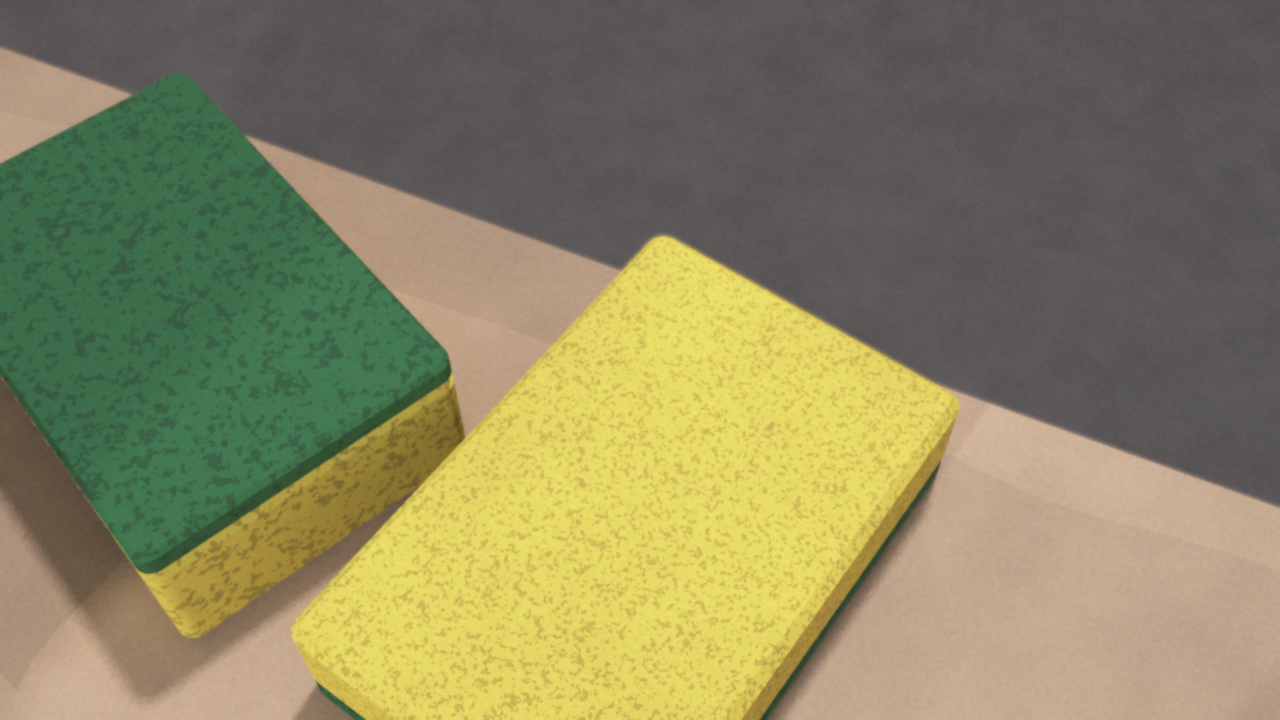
Camera distance of the sponge located at column 639, row 517?
(A) 23.8cm
(B) 13.6cm
A
In this picture, how far from the camera is point column 932, row 372?
(A) 127.6cm
(B) 238.8cm
(C) 36.5cm
(D) 68.2cm
A
From where this photo was taken, how far away is point column 1117, row 465?
(A) 19.4cm
(B) 27.4cm
B
Does point column 318, row 510 fall at a range of less than 11cm from the camera?
(A) No
(B) Yes
A
Point column 23, row 588 — depth?
(A) 26.0cm
(B) 47.0cm
(C) 14.4cm
A
What's the camera depth reading for point column 107, row 557?
(A) 13.4cm
(B) 26.3cm
(C) 102.4cm
(D) 51.9cm
B
Would you say point column 259, row 245 lies more than 64cm from where the camera is?
(A) Yes
(B) No
B
Point column 741, row 58 — depth?
(A) 151.5cm
(B) 319.7cm
(C) 220.1cm
A
